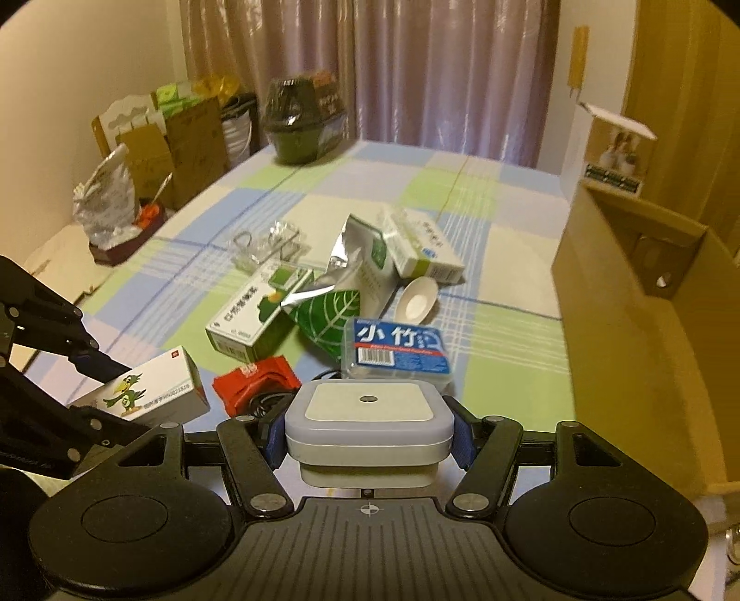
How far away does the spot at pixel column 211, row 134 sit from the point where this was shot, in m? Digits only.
1.154
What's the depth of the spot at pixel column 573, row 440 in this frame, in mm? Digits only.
75
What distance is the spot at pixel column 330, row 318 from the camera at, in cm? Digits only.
29.5
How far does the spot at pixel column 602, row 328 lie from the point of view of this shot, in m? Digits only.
0.229
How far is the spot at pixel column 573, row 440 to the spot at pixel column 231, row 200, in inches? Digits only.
22.8
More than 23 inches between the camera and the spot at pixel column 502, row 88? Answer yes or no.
Yes
